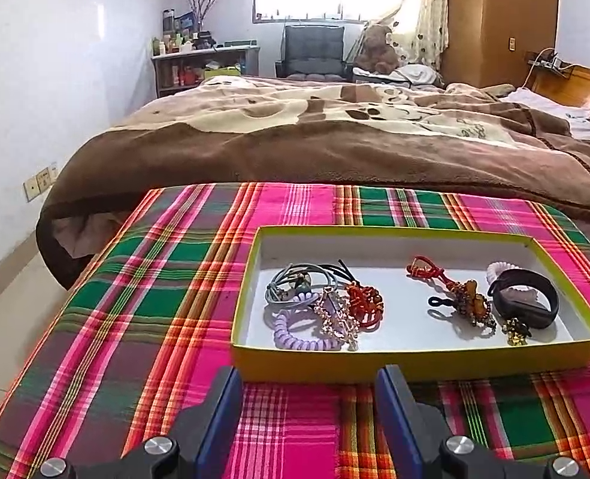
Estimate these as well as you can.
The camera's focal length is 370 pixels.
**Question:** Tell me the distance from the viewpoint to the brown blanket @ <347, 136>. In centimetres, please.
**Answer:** 90.1cm

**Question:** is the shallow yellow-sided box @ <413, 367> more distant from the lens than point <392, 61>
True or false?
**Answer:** false

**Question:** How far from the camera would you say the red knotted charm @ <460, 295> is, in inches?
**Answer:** 10.3in

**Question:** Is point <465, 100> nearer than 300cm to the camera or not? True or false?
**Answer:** true

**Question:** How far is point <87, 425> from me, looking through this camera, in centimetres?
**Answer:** 18.7cm

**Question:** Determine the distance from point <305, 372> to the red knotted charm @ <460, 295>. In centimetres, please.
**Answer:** 13.7cm

